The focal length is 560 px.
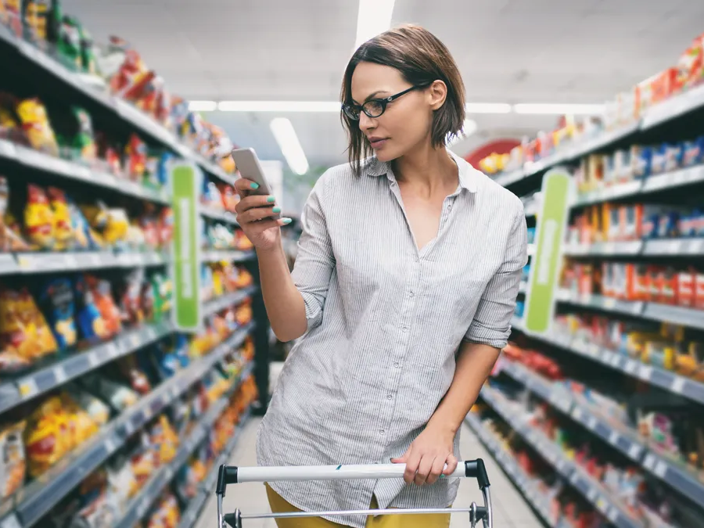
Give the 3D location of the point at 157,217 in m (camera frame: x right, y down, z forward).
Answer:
(-1.00, -0.24, 2.95)

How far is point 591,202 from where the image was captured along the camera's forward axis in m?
2.95

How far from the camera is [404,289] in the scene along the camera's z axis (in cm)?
99

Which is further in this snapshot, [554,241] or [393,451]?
[554,241]

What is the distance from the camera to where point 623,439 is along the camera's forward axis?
94.3 inches

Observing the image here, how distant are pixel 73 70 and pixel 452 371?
5.13 ft

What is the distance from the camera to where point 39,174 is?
2.02 meters

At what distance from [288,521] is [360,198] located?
64 centimetres

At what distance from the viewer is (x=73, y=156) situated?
6.38 feet

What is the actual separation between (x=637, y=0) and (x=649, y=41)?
1104 millimetres

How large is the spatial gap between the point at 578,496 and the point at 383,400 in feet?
8.32

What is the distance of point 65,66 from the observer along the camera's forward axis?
1.78 meters

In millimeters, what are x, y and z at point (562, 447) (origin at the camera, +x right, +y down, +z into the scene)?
(1184, 1031, 3083)

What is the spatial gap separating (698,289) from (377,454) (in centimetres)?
173

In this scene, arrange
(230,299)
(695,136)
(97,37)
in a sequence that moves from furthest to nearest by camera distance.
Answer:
(97,37), (230,299), (695,136)

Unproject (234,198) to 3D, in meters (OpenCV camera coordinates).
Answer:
(-0.94, -0.53, 4.52)

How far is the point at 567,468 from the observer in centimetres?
283

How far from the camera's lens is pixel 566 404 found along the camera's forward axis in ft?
9.60

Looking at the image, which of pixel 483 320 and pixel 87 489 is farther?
pixel 87 489

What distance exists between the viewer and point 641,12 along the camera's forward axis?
5022 mm

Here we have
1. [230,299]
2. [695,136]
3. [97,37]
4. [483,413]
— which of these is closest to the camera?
[695,136]

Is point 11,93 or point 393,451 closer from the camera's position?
point 393,451

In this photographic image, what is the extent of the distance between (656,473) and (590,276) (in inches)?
44.7
